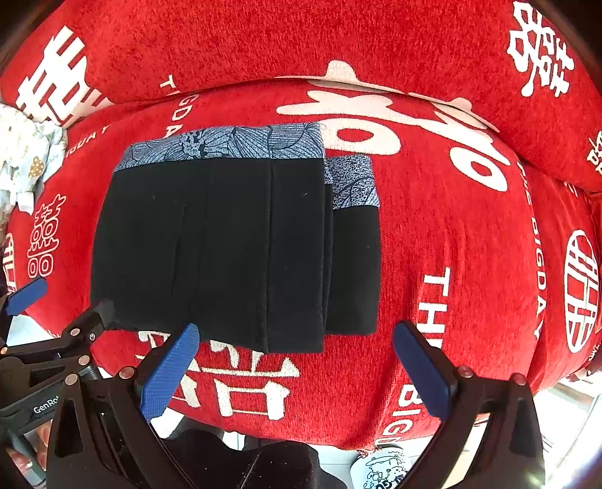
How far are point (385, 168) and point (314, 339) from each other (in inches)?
8.06

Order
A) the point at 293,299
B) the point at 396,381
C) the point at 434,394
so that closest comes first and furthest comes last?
1. the point at 434,394
2. the point at 293,299
3. the point at 396,381

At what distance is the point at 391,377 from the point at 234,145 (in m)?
0.277

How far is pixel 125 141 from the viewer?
292mm

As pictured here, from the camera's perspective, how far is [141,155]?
18.5 centimetres

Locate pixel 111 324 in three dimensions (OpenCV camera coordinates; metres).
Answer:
(-0.203, 0.076, 0.186)

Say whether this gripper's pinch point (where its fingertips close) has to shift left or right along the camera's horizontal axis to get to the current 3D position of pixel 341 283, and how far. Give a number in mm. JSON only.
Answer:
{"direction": "right", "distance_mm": 34}

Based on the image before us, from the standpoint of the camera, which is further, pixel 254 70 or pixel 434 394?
pixel 254 70

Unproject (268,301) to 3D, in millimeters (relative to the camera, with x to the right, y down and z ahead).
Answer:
(-21, 34, 166)

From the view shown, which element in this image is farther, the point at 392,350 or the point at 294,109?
the point at 294,109

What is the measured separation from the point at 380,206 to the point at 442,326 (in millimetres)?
152

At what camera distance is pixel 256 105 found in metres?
0.276

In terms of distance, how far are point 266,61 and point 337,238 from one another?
26.0 cm

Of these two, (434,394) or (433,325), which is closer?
(434,394)

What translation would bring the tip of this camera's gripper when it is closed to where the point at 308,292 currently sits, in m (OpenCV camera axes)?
(0.008, -0.009, 0.038)

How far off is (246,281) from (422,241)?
18.7 cm

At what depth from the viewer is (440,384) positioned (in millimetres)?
62

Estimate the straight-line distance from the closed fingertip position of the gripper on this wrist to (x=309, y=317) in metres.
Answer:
0.036

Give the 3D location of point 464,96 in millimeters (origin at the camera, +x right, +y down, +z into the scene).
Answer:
(252, -239, 214)

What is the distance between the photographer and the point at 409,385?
20.7cm

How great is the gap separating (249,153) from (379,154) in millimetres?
158

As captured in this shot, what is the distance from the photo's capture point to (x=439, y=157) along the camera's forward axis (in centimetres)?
24.9

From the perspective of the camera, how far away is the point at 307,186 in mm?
181

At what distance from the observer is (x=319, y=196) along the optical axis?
0.180 metres

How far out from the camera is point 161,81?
0.807 feet

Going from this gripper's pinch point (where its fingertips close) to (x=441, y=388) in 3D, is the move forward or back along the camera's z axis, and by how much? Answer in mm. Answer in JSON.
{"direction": "back", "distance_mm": 68}

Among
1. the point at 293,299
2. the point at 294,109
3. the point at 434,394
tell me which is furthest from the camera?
the point at 294,109
